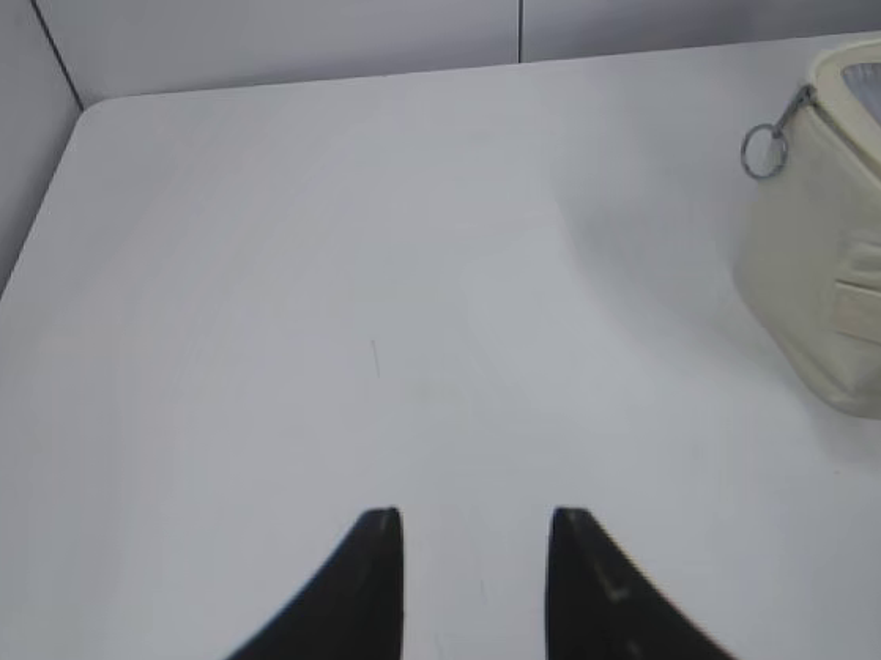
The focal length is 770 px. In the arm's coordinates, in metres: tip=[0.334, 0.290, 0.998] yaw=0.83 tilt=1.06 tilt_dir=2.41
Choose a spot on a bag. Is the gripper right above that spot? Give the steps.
Bag: pixel (866, 270)
Where the gripper would land: below the picture
Offset right in the picture ≈ 0.180 m
Offset up in the picture ≈ 0.208 m
Picture right, in the arm's axes = (cos(yaw), sin(yaw)) = (cos(0.83), sin(0.83)) = (0.675, 0.738)
Picture up, in the arm's axes = (-sin(yaw), cos(yaw)) = (-0.738, 0.675)
Move = offset right · picture right + offset up · picture up = 0.180 · (0.675, 0.738) + 0.208 · (-0.738, 0.675) = (-0.032, 0.273) m
Target = tip + move = (0.334, 0.290) + (-0.032, 0.273) = (0.302, 0.563) m
Length of the move = √((-0.032)² + 0.273²) = 0.275 m
Lined up (within 0.02 m)? 0.275 ≥ 0.02, so no
